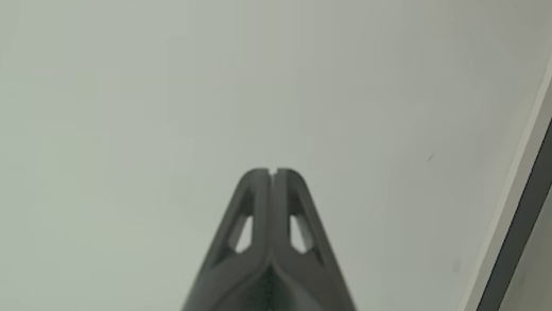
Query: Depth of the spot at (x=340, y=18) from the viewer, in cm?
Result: 63.3
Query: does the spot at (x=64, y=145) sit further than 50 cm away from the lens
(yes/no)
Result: Yes
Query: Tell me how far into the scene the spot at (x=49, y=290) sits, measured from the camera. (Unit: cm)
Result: 81.2
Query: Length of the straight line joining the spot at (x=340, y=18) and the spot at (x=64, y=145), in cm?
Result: 39.7
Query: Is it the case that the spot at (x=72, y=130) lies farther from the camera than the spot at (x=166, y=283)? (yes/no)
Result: No
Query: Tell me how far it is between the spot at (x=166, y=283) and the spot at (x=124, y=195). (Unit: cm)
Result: 17.4
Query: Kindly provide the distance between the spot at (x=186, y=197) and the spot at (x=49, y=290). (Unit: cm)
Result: 28.0
